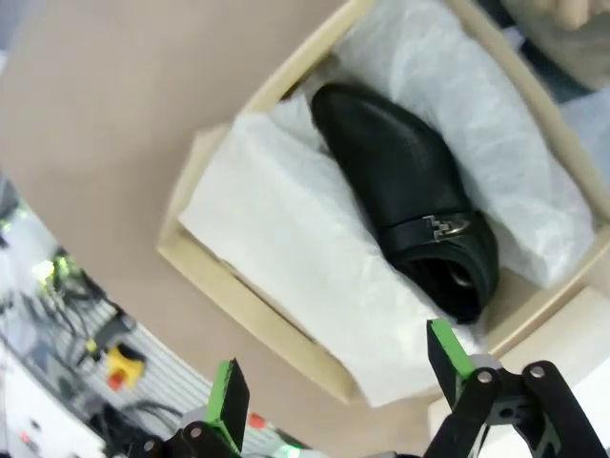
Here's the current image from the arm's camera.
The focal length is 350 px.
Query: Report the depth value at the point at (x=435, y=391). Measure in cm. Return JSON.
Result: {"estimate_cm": 48.5}
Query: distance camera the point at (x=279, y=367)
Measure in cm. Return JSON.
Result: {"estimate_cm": 49.9}
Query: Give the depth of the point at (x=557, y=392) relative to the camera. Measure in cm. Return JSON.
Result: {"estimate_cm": 7.2}
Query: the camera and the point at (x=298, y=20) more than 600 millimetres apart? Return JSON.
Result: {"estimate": false}
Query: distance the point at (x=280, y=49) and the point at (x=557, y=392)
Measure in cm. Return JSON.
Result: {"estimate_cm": 38.7}
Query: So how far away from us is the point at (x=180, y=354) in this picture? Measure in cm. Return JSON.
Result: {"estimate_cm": 51.7}
